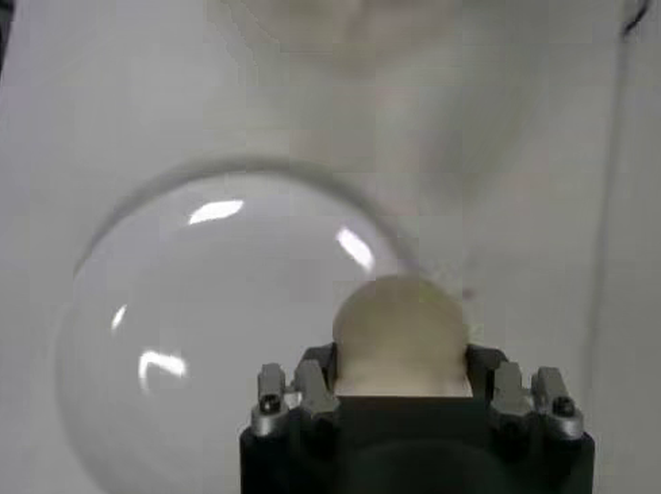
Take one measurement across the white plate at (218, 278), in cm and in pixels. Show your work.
Real size ≈ 29.6 cm
Opposite edges: (87, 470), (307, 185)
Apparent size = √((307 - 87)² + (470 - 185)²) = 360 px
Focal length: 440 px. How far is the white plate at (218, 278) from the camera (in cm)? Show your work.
Depth = focal length × real size / apparent size = 440 × 29.6 / 360 = 36.2 cm
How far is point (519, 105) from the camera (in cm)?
45.8
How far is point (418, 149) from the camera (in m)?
0.44
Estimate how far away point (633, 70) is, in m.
0.48
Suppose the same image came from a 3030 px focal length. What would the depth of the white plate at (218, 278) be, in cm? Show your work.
Depth = focal length × real size / apparent size = 3030 × 29.6 / 360 = 249.1 cm
